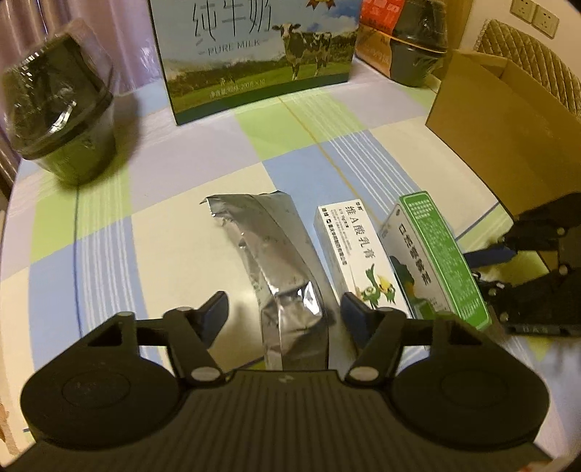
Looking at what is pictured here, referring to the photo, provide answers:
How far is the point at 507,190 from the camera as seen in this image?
9.77 inches

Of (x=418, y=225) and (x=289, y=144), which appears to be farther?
(x=289, y=144)

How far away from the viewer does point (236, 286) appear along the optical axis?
0.21 meters

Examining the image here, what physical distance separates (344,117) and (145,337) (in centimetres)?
32.8

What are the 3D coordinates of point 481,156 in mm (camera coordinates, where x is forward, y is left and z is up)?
(266, -243, 93)

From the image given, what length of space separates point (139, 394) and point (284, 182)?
0.764 ft

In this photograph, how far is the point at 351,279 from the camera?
0.605 ft

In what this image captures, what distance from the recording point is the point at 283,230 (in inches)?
7.08

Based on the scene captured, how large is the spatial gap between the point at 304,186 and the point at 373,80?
0.28 metres

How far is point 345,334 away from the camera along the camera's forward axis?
0.615 feet

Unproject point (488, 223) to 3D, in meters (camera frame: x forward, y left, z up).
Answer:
(0.249, -0.231, 0.010)

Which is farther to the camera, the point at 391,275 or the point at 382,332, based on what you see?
the point at 391,275

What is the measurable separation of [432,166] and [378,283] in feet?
0.63

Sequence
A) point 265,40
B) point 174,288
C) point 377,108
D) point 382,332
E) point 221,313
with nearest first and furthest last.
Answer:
point 382,332
point 221,313
point 174,288
point 265,40
point 377,108

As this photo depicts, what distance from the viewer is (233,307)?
197mm

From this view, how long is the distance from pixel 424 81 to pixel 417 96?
0.05 m

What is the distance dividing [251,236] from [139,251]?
12.4 centimetres

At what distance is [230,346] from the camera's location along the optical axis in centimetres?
18.1

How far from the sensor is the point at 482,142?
0.26 m

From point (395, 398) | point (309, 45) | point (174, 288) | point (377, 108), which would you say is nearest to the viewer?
point (395, 398)

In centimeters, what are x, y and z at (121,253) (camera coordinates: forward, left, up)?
(21.3, 14.9, -2.0)

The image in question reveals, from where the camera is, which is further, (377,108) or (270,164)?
(377,108)

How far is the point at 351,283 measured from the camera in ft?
0.60
